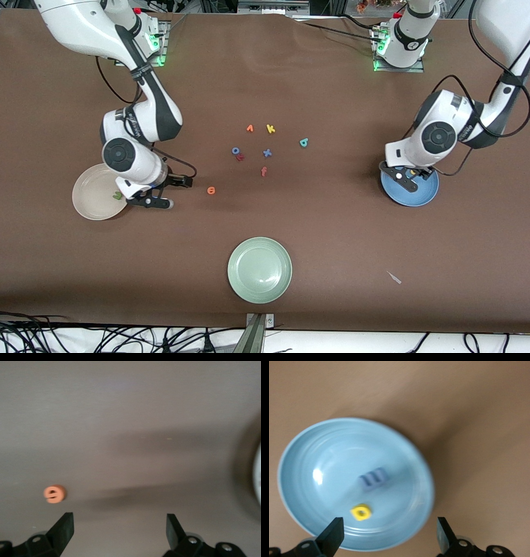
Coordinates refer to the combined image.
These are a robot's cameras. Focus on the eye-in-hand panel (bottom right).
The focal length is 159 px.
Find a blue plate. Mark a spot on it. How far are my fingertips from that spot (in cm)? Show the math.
Where the fingertips would meet: pixel (390, 520), depth: about 16.4 cm
Blue plate: pixel (330, 450), depth: about 20.2 cm
Ahead = object depth - fingertip depth = 20.2 - 16.4 = 3.8 cm
Right of the fingertips: about -8.0 cm
Down from the fingertips: about -7.5 cm
Straight-line distance = sqrt(ahead^2 + right^2 + down^2) = sqrt(3.8^2 + (-8.0)^2 + (-7.5)^2) = 11.6 cm
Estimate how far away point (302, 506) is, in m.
0.22
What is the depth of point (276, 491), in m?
0.23
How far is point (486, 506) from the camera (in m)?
0.23
